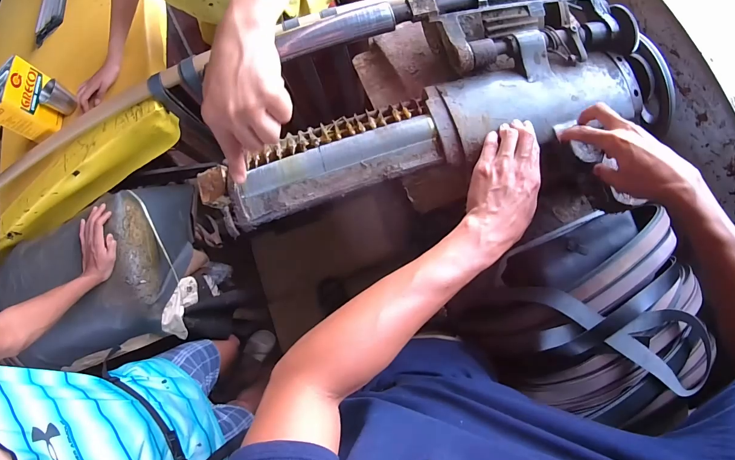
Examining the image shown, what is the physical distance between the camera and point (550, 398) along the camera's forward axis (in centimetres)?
54.3

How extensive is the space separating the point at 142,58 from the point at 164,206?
39.9 centimetres

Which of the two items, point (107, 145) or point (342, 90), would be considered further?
point (342, 90)

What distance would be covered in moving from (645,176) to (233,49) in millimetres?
421

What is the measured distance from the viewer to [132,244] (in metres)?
0.702

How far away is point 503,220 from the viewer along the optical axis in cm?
35.4

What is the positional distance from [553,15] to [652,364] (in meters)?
0.614

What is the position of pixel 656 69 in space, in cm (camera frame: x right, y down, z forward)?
(44.0, -23.6, 39.6)

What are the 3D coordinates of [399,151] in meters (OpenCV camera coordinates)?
(0.037, -0.092, 0.429)

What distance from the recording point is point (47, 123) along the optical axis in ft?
2.313

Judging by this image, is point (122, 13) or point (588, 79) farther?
point (122, 13)

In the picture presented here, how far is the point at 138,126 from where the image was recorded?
720 mm

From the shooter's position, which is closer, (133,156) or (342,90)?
(133,156)

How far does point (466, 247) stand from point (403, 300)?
0.258 feet

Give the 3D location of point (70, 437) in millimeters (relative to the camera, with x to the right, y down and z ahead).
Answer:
(-409, 296, 331)

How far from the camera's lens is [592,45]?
0.419 meters

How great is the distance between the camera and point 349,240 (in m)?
1.352

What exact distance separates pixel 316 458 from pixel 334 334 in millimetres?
111

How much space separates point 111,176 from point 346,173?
0.759 metres

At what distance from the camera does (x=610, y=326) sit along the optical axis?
0.485 m

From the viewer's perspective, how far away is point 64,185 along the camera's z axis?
0.738 m
